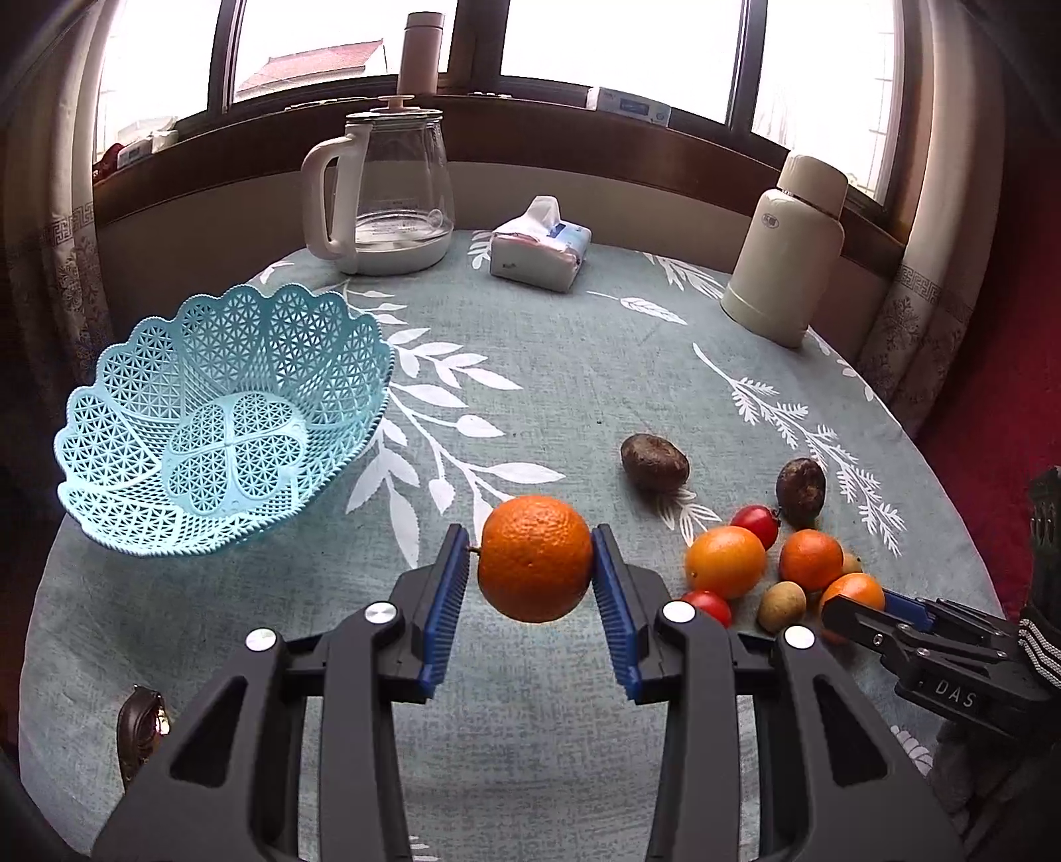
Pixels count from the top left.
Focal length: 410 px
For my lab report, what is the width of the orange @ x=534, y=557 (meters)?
About 0.030 meters

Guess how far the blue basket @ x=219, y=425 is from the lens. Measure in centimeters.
About 20.8 centimeters

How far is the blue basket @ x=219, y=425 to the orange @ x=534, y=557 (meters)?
About 0.230 meters

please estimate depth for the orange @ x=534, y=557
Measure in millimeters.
About 98 millimeters

